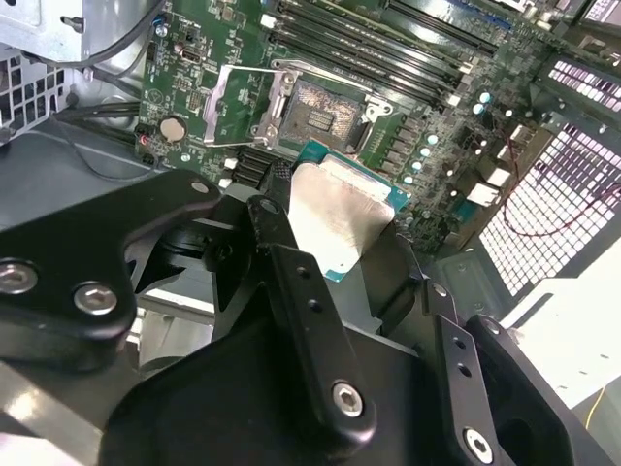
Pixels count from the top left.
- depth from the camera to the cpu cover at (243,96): 31 centimetres
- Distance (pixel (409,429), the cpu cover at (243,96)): 29 centimetres
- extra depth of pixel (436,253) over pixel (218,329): 28 centimetres
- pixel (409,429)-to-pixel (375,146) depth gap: 26 centimetres
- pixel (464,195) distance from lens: 33 centimetres
